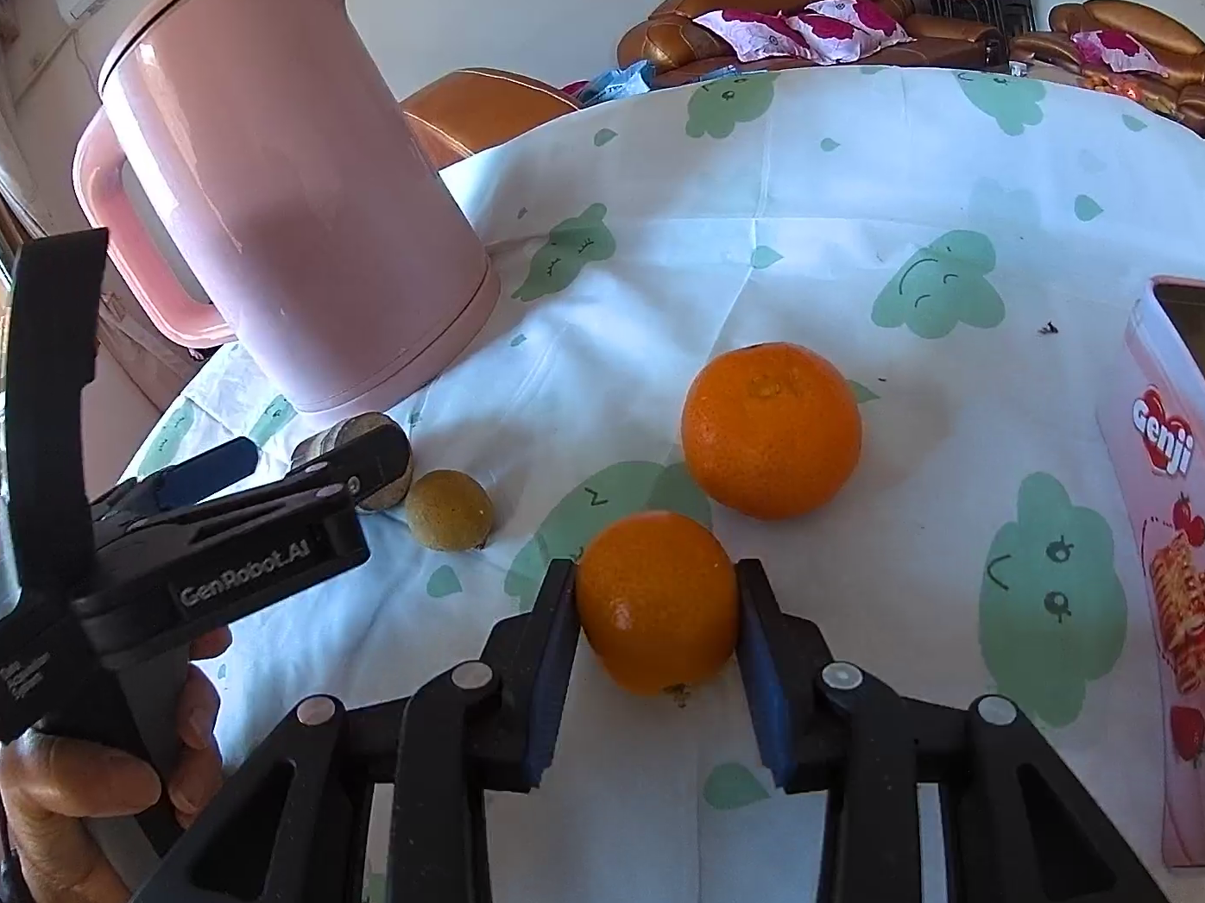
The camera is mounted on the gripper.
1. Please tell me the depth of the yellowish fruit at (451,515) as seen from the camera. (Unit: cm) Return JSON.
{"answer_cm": 14.7}
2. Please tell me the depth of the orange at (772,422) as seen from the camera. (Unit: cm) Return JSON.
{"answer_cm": 11.9}
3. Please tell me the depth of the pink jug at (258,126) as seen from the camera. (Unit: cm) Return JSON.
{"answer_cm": 13.8}
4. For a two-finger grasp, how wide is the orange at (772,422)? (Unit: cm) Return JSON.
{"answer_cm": 4.4}
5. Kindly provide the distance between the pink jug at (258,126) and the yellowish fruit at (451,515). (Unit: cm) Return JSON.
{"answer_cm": 17.4}
